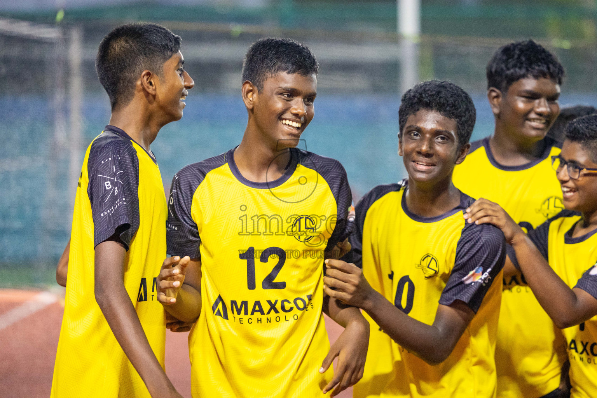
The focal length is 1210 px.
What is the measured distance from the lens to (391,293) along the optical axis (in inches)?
178

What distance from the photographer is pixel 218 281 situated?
4012 mm

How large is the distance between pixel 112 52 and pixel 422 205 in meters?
1.27

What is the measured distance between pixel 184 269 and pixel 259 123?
0.77 metres

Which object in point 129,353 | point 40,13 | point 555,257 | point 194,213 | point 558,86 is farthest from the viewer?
point 40,13

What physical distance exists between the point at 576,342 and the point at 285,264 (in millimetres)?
1381

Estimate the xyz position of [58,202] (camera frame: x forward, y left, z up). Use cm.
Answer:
(1384, 274, -4)

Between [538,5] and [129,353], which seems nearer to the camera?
[129,353]

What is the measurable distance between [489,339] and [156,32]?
1.65 meters

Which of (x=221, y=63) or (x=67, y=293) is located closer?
(x=67, y=293)

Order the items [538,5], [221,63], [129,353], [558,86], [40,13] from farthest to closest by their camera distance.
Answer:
1. [538,5]
2. [40,13]
3. [221,63]
4. [558,86]
5. [129,353]

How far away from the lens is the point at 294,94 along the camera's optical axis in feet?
13.5

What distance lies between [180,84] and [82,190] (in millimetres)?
732

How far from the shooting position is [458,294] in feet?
13.8

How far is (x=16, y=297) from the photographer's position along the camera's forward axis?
13766mm

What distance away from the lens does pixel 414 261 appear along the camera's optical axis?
443 cm

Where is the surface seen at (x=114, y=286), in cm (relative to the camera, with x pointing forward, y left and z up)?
(337, 51, -24)

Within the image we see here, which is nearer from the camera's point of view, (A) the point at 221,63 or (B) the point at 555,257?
(B) the point at 555,257

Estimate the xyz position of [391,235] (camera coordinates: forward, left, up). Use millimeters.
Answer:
(4602, -351, -139)

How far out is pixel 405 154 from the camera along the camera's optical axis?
4.54 meters

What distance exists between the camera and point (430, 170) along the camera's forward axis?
4.39 meters

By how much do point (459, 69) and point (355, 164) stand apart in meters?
1.87

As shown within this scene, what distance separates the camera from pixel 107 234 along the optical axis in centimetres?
348
